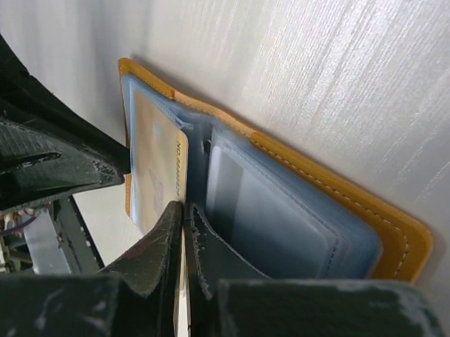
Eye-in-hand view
**Is the card holder at (405, 238) left or right of the gripper, and by how much (centimetres)?**
5.2 cm right

**Compared with the jaws, is the gold card on the left or the right?**
left

**how far in front of the tool tip is the gold card, along the approach
Answer in centimetres.**
approx. 1.8 cm

